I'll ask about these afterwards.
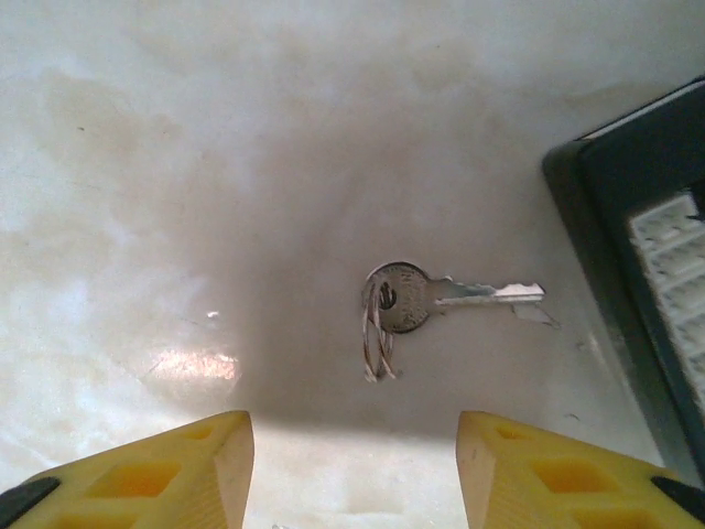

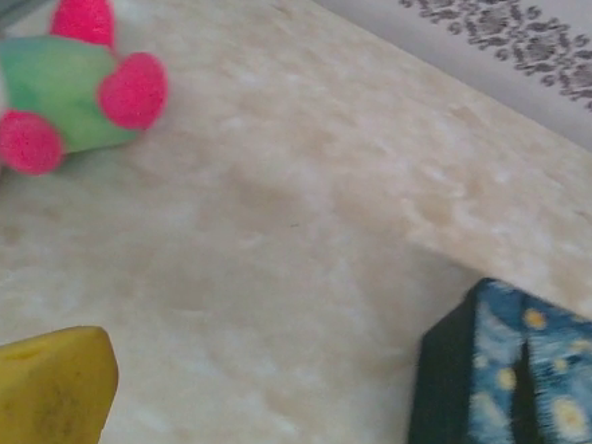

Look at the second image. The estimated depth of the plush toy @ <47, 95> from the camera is twenty-nine centimetres.
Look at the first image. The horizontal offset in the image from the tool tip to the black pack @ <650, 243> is five centimetres to the right.
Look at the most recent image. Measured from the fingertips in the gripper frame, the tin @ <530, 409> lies eight centimetres to the right, sixteen centimetres down and twelve centimetres forward.
